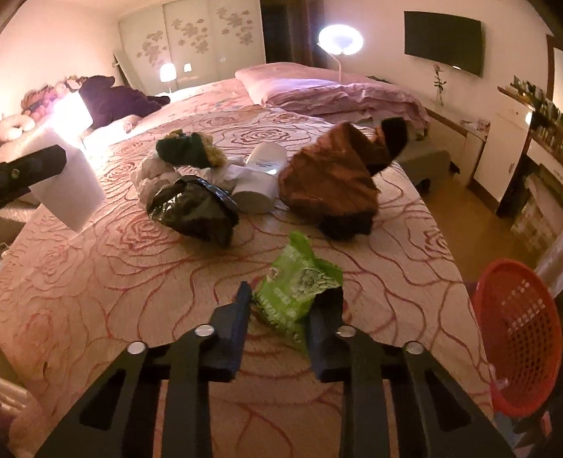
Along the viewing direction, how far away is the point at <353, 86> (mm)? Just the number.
797
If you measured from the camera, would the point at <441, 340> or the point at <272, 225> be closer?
point at <441, 340>
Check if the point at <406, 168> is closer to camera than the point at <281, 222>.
no
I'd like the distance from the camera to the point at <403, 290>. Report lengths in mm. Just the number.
133
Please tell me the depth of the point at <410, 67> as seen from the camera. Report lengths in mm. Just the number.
1640
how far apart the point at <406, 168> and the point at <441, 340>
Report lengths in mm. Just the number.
1041
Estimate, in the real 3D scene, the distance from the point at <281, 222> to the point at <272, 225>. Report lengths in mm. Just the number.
7
